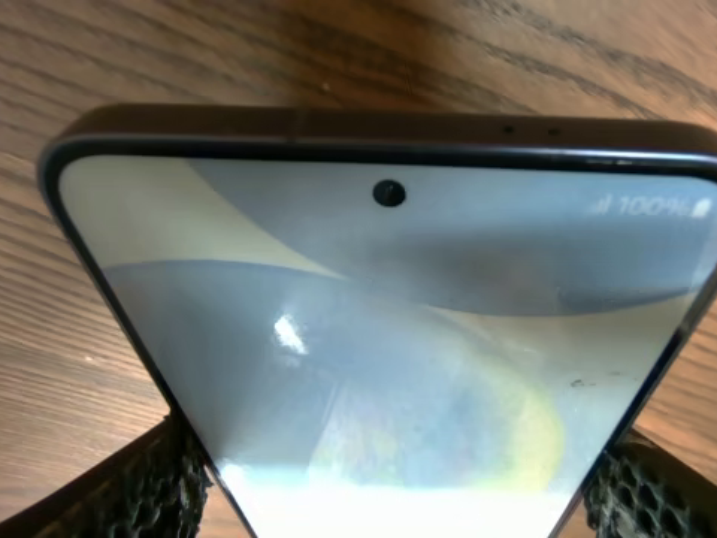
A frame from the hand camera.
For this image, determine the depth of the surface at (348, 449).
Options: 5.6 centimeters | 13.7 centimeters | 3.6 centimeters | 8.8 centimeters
8.8 centimeters
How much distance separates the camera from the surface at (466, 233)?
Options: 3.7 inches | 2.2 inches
2.2 inches
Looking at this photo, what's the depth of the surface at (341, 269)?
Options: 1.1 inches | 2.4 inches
2.4 inches
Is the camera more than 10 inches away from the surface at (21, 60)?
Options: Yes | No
No
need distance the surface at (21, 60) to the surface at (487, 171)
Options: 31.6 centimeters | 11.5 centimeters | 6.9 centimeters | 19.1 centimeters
11.5 centimeters
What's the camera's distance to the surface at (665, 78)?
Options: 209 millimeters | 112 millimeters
112 millimeters
